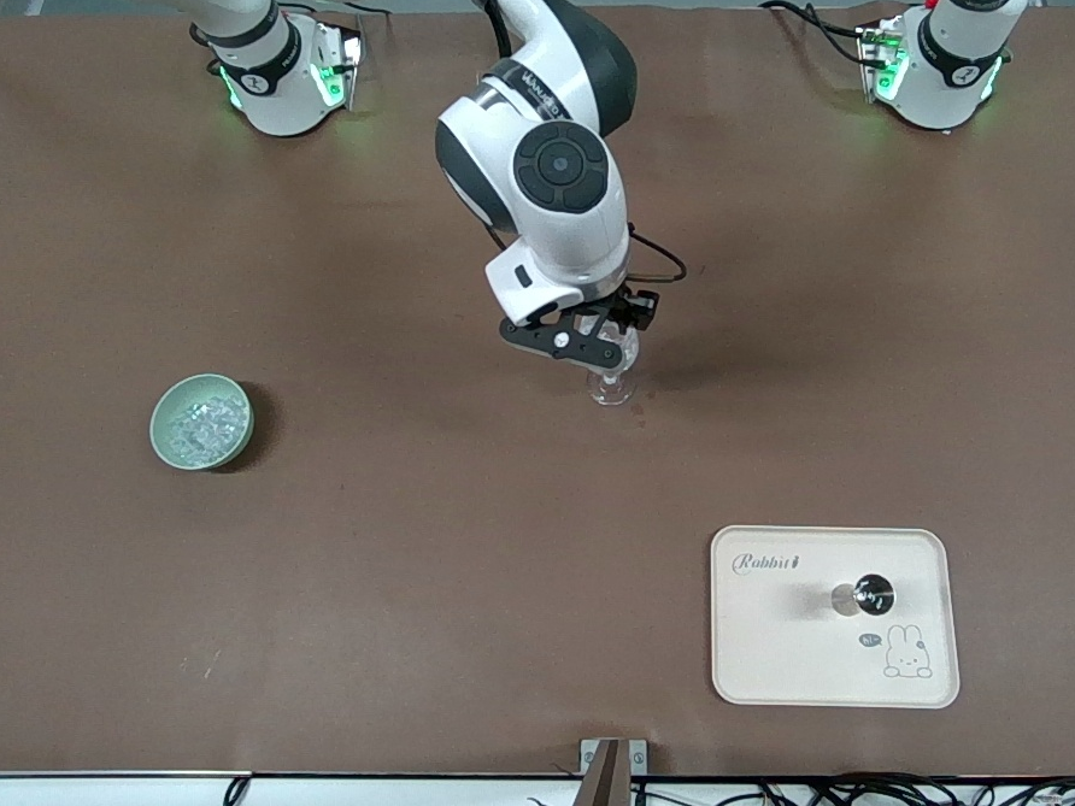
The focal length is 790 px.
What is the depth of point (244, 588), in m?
1.048
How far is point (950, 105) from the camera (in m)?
1.238
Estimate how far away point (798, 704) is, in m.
0.977
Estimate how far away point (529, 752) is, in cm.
96.9
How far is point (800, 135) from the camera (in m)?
1.280
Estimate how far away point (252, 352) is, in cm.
116.7
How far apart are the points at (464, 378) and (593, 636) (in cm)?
40.2
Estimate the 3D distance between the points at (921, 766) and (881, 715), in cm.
7.0
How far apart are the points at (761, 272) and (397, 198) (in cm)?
58.0
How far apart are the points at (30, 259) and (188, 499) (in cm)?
48.5
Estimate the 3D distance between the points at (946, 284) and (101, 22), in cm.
148.0
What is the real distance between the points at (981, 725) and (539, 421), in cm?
67.8
